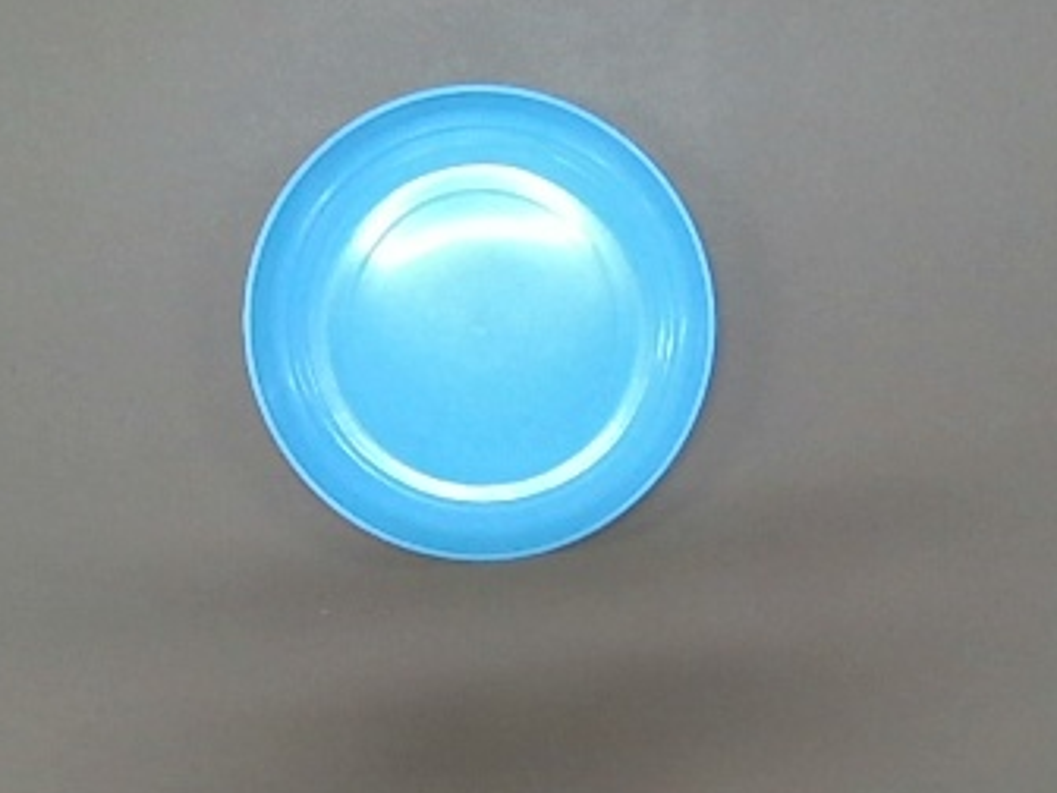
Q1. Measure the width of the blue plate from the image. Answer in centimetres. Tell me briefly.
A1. Probably around 19.7 centimetres.

